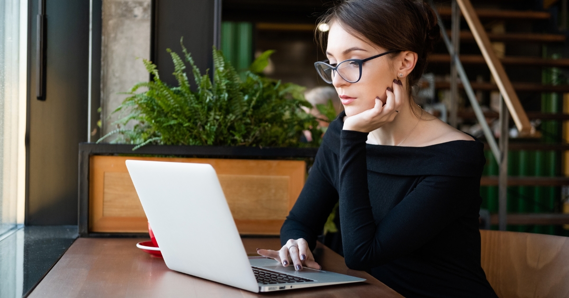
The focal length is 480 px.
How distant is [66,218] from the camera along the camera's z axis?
1.87 m

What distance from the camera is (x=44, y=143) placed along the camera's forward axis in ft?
6.07

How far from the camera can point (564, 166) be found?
209 inches

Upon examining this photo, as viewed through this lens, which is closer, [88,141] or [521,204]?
[88,141]

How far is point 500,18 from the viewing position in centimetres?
441

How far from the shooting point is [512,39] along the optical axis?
4.27 metres

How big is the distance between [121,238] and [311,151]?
2.25 ft

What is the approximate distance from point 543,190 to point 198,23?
437cm

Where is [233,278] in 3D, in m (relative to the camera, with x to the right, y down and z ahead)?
(-0.10, 0.24, 0.90)

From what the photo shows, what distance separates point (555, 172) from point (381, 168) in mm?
4536

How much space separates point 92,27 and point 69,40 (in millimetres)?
100

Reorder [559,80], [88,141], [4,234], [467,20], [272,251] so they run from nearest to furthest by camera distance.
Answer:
[272,251] → [4,234] → [88,141] → [467,20] → [559,80]

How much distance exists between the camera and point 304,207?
147cm

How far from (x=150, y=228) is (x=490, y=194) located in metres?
4.31

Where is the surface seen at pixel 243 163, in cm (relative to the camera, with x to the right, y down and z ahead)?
(-14, 5, 162)

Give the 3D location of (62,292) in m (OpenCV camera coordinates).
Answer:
(-0.41, 0.27, 0.89)

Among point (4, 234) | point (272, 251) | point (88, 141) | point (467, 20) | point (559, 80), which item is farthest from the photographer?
point (559, 80)

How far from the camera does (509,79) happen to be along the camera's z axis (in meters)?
6.04

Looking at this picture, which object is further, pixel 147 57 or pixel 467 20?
pixel 467 20

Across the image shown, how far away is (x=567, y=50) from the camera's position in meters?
4.39

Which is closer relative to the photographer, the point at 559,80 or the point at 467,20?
the point at 467,20

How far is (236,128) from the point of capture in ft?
5.31

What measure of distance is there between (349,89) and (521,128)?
6.04 ft
